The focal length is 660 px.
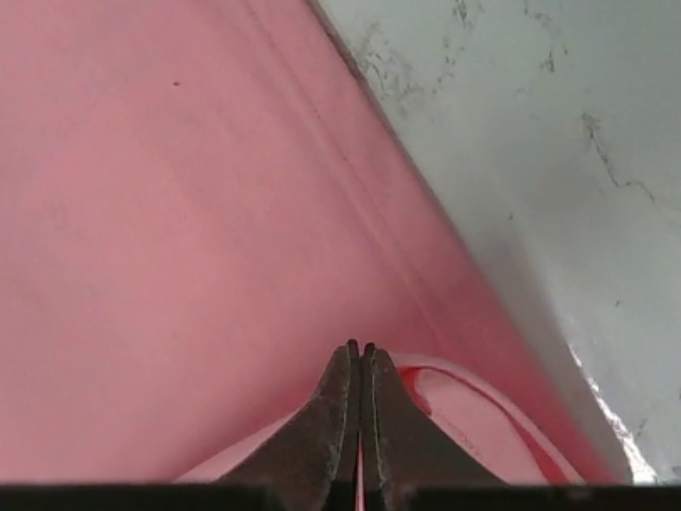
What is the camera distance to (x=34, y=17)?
0.280 meters

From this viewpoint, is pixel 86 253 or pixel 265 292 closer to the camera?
pixel 265 292

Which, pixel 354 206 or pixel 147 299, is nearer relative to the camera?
pixel 354 206

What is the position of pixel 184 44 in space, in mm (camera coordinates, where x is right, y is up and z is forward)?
(-56, 75, 240)

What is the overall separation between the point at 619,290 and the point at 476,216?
45 millimetres

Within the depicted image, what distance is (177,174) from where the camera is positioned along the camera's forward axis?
0.255 m

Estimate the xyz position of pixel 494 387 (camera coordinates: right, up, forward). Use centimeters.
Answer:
(4.8, -4.1, 20.2)

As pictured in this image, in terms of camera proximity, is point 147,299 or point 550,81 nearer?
point 550,81

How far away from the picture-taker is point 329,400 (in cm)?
11.0

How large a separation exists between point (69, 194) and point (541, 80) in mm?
209

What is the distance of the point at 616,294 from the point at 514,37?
75 mm

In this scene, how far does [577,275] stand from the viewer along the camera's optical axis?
0.596 ft

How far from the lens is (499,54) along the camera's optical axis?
18.1cm

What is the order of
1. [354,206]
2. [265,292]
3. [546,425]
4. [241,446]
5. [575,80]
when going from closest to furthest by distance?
1. [575,80]
2. [546,425]
3. [354,206]
4. [265,292]
5. [241,446]

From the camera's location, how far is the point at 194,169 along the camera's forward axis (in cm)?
25.0

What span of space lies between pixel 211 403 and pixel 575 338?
0.154 metres

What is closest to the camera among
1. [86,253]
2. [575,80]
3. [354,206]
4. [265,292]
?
[575,80]

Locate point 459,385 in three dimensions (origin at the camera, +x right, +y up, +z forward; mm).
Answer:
(37, -41, 204)

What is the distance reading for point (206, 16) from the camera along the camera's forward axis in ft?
0.760

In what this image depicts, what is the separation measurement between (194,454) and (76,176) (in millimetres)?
130

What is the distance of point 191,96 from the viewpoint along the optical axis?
0.799 ft

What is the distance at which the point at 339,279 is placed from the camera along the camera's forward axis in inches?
8.88

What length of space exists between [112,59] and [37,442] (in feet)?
0.692
